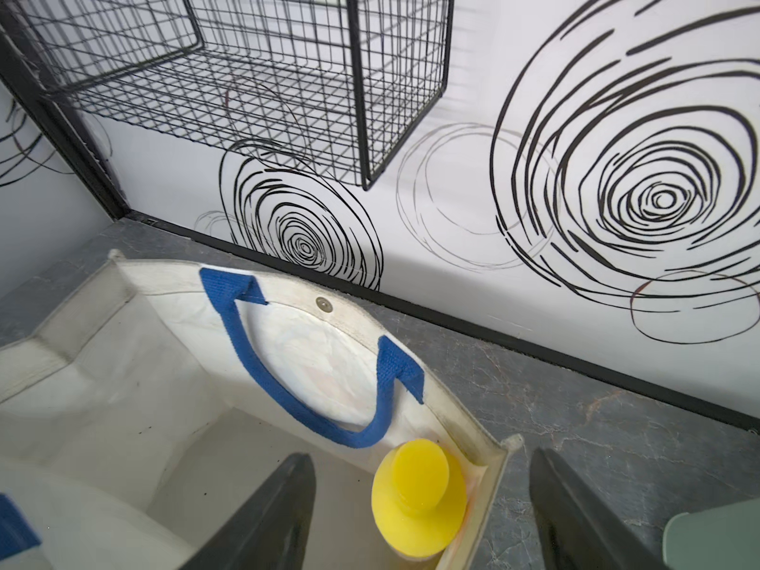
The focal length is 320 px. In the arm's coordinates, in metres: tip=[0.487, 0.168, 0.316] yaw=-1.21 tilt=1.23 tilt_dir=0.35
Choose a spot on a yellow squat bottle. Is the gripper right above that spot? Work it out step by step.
Yellow squat bottle: at (419, 499)
Going straight down, the gripper lands at: (416, 516)
Gap right in the picture ≈ 0.001 m
Gap up in the picture ≈ 0.005 m
Picture right, in the arm's axes = (cos(yaw), sin(yaw)) = (cos(-1.21), sin(-1.21)) = (0.353, -0.936)
Picture up, in the arm's axes = (-sin(yaw), cos(yaw)) = (0.936, 0.353)
Move = gap right × picture right + gap up × picture up = 0.001 × (0.353, -0.936) + 0.005 × (0.936, 0.353) = (0.005, 0.001) m
Target = tip + move = (0.487, 0.168) + (0.005, 0.001) = (0.492, 0.169) m
Distance to move = √(0.005² + 0.001²) = 0.005 m
Lined up (within 0.02 m)? 0.005 < 0.02, so yes
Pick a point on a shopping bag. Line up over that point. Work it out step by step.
Shopping bag: at (191, 371)
Going straight down, the gripper lands at: (416, 516)
Gap right in the picture ≈ -0.221 m
Gap up in the picture ≈ 0.130 m
Picture right, in the arm's axes = (cos(yaw), sin(yaw)) = (cos(-1.21), sin(-1.21)) = (0.353, -0.936)
Picture up, in the arm's axes = (-sin(yaw), cos(yaw)) = (0.936, 0.353)
Move = gap right × picture right + gap up × picture up = -0.221 × (0.353, -0.936) + 0.130 × (0.936, 0.353) = (0.044, 0.253) m
Target = tip + move = (0.487, 0.168) + (0.044, 0.253) = (0.531, 0.421) m
Distance to move = √(0.044² + 0.253²) = 0.257 m
Lined up already (within 0.02 m)? 0.257 ≥ 0.02, so no
